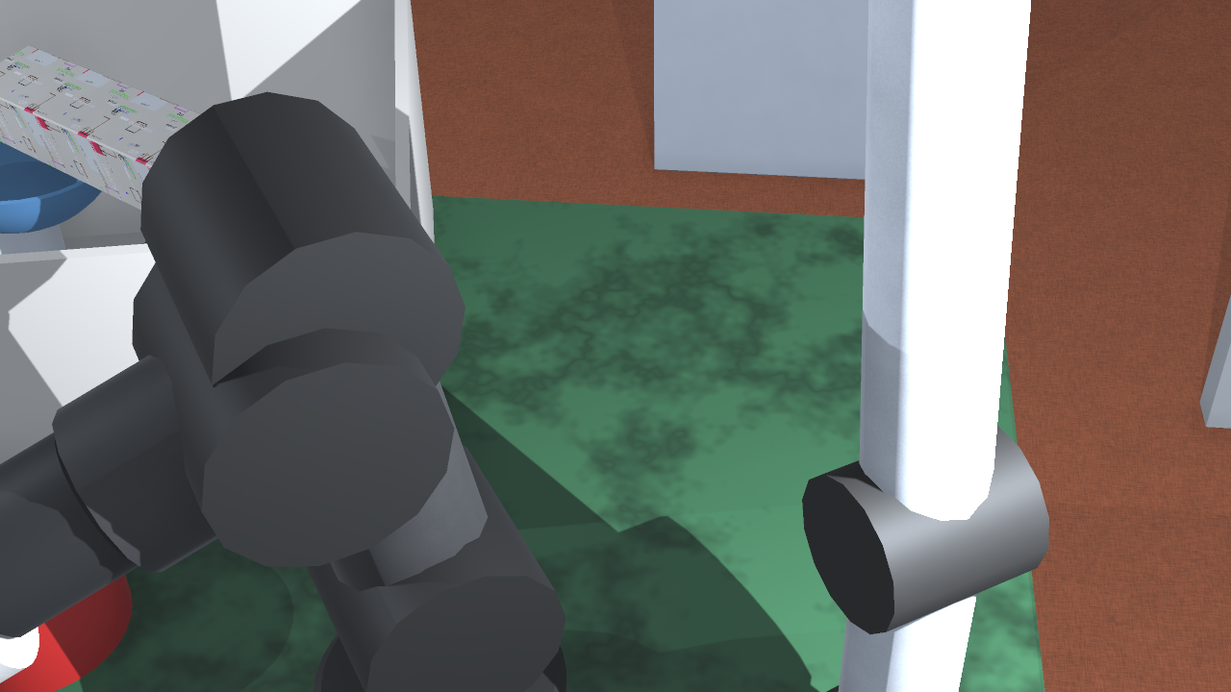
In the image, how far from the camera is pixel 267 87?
0.96m

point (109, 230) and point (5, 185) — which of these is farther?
point (109, 230)

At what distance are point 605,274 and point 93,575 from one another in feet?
1.62

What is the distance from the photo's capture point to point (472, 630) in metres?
0.63

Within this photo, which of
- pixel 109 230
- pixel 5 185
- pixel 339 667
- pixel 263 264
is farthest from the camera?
pixel 109 230

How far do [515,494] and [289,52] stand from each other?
305mm

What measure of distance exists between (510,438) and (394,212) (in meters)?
0.37

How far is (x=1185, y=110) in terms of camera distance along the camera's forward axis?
2620mm

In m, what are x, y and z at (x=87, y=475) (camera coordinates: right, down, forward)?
(-0.169, 0.041, 0.520)

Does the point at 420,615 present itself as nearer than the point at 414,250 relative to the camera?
No

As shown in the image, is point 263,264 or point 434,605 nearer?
point 263,264

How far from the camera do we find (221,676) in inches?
29.80

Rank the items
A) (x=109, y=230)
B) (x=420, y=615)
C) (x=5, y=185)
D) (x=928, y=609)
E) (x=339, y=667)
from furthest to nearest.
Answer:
(x=109, y=230) → (x=5, y=185) → (x=339, y=667) → (x=420, y=615) → (x=928, y=609)

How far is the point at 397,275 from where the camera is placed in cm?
51.2

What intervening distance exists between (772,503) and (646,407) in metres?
0.10

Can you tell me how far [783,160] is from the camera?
247.2cm

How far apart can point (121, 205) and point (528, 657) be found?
491 mm

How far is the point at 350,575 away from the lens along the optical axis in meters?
0.62

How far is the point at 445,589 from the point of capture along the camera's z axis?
2.005 ft

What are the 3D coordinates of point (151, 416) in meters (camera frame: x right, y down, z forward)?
(-0.149, 0.023, 0.523)

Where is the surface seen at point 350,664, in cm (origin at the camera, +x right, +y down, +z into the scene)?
(-11.7, 14.1, 71.7)

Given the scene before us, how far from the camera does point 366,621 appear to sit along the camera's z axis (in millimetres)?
623

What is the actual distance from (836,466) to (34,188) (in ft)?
1.54
